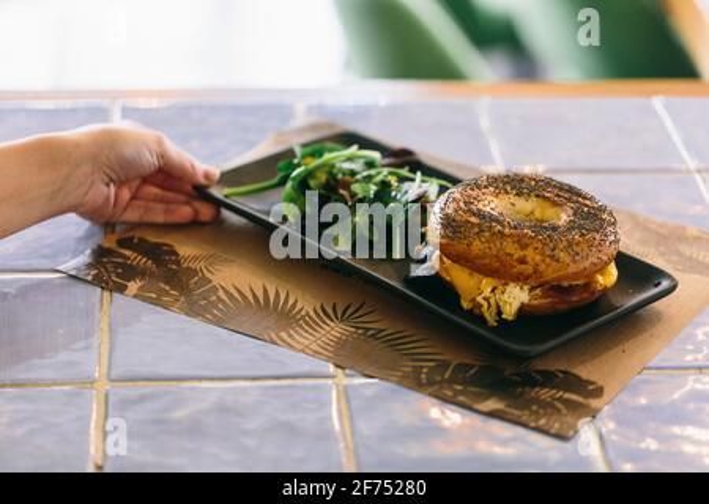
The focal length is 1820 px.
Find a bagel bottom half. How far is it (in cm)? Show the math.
Location: (522, 293)
Endpoints: (438, 273), (610, 287)
Span in pixels = sqrt((610 - 438)^2 + (287 - 273)^2) = 173 px
Physical span: about 10.0 cm
Distance from the camera = focal length * physical span / span in pixels = 1820 * 10.0 / 173 = 105.2 cm
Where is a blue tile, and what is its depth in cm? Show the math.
Location: (448, 437)
Endpoints: (353, 418), (596, 465)
Span in pixels = sqrt((596 - 353)^2 + (465 - 418)^2) = 248 px
Physical span: about 13.5 cm
Distance from the camera = focal length * physical span / span in pixels = 1820 * 13.5 / 248 = 99.1 cm
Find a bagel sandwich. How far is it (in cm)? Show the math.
Location: (523, 244)
Endpoints: (427, 235), (615, 255)
Span in pixels = sqrt((615 - 427)^2 + (255 - 235)^2) = 189 px
Physical span: about 11.0 cm
Distance from the camera = focal length * physical span / span in pixels = 1820 * 11.0 / 189 = 105.9 cm
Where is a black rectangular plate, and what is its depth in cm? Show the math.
Location: (438, 292)
Endpoints: (202, 188), (632, 311)
Span in pixels = sqrt((632 - 202)^2 + (311 - 188)^2) = 447 px
Physical span: about 26.6 cm
Distance from the camera = focal length * physical span / span in pixels = 1820 * 26.6 / 447 = 108.3 cm
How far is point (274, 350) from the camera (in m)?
1.06
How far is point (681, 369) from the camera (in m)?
1.06
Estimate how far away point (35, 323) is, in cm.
108.5
